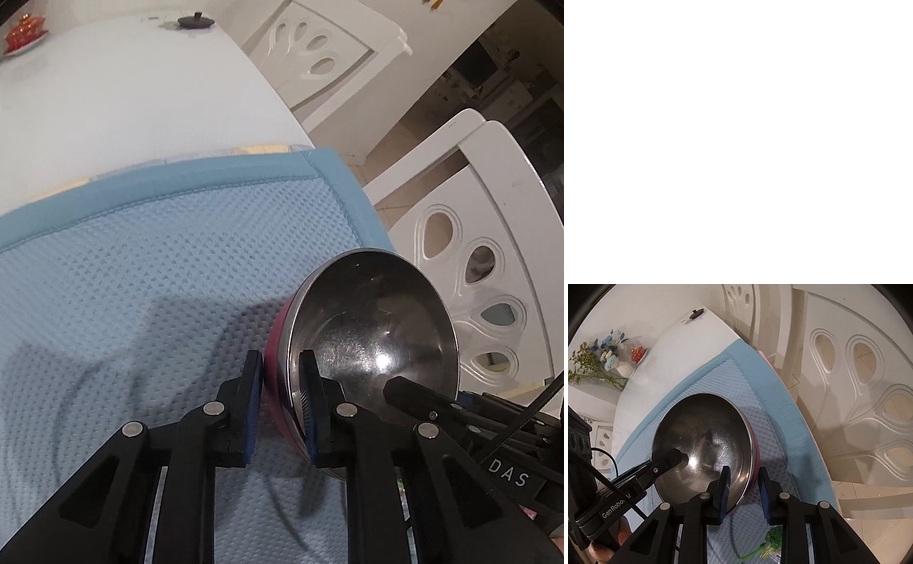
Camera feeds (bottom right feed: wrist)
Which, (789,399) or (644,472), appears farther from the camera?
(789,399)

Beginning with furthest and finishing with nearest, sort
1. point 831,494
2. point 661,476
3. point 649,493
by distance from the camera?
point 649,493 → point 661,476 → point 831,494

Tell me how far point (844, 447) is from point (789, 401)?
109 mm

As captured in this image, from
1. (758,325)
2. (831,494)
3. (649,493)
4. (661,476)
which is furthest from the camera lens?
(758,325)

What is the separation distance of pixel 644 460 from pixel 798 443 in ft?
0.870

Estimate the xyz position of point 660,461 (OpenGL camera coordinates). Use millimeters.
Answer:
(-78, -24, -109)

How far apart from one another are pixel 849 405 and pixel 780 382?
0.273 feet

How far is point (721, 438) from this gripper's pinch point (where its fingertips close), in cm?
4.0

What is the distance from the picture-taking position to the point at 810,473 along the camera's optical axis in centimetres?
10.3

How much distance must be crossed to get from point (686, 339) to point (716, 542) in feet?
1.513

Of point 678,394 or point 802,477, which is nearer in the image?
point 802,477

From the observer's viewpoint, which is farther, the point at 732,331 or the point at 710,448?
the point at 732,331

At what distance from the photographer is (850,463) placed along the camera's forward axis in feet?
0.461

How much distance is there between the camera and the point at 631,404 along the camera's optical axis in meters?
0.339

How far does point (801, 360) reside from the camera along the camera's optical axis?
15.9 centimetres

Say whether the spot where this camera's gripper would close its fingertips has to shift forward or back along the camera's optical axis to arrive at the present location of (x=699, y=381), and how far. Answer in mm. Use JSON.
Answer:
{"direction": "forward", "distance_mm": 50}

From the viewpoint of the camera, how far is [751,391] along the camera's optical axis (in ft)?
0.458

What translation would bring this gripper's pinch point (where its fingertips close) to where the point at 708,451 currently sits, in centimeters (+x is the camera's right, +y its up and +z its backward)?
(-3.7, 2.0, -0.7)

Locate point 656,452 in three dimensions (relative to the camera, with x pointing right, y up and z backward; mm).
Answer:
(-92, -18, -119)

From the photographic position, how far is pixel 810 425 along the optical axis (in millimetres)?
215

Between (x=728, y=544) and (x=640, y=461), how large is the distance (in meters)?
0.228

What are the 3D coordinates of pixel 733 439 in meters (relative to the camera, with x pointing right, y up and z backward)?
(-0.008, -0.003, -0.128)

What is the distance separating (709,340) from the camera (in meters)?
0.225

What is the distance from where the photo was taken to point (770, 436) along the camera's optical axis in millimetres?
122

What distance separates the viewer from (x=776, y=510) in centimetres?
6.5

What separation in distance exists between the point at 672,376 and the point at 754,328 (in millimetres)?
239

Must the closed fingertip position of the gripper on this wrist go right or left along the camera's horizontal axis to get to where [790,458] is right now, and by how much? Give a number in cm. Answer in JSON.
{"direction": "right", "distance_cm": 4.2}
